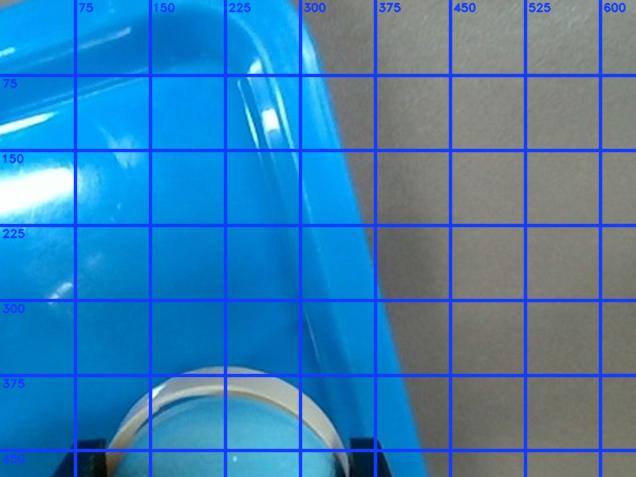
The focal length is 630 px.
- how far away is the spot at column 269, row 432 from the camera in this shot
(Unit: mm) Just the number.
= 134
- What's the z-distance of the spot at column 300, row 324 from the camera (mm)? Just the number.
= 197
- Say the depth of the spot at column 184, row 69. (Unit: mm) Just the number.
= 187
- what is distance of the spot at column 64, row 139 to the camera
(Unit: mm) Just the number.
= 192
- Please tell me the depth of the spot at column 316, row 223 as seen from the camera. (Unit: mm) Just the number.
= 164
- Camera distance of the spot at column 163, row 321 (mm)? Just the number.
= 201
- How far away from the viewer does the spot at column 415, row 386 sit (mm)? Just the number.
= 204
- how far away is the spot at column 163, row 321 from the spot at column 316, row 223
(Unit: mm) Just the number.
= 69
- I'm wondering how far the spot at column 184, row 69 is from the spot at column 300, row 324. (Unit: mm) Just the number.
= 86
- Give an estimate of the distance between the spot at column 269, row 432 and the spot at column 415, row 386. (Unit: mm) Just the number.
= 81
